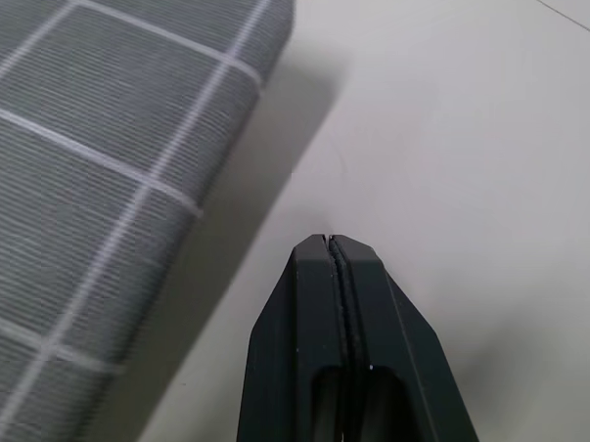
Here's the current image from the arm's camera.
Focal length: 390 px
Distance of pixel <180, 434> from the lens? 92 mm.
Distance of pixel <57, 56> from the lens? 89 mm.
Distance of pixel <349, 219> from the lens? 117 mm.
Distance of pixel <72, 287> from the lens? 71 mm.
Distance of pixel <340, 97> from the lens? 133 mm.
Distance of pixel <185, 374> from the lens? 96 mm.
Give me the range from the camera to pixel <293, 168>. 123 mm.
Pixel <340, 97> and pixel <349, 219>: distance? 45 mm.
